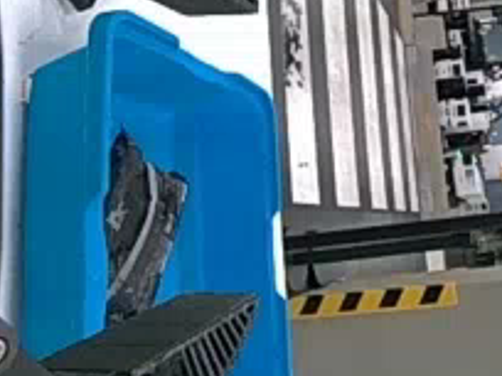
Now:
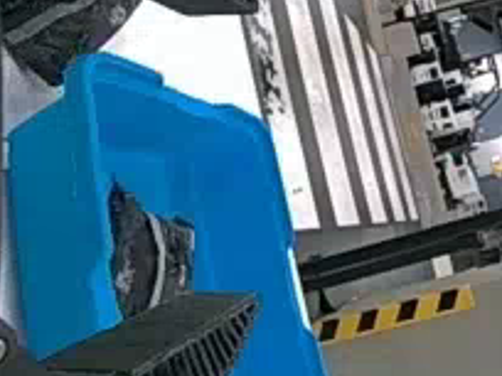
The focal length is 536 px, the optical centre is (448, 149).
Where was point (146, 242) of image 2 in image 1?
[141, 187]
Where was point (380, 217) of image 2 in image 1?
[380, 203]
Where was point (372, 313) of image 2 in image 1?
[357, 295]
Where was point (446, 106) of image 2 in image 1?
[464, 105]
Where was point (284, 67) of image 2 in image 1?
[309, 42]
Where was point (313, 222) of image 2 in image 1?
[314, 197]
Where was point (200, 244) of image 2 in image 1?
[191, 200]
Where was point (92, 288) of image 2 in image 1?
[84, 222]
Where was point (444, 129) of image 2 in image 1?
[458, 126]
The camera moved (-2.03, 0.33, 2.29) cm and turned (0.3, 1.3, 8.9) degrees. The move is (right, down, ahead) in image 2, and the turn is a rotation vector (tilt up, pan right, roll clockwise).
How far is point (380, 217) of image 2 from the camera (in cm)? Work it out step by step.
In image 1: (380, 203)
Lens distortion: small
Corrected for the turn = (380, 203) rotated by (-0.3, -1.3, -8.9) degrees = (377, 217)
Shift in x = 377 - 380 = -3 px, too small to triangulate
Depth by eye ~ 455.5 cm
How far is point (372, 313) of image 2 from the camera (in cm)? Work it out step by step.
In image 1: (357, 295)
Lens distortion: small
Corrected for the turn = (357, 295) rotated by (-0.3, -1.3, -8.9) degrees = (368, 312)
Shift in x = 368 - 372 = -4 px, too small to triangulate
Depth by eye ~ 242.4 cm
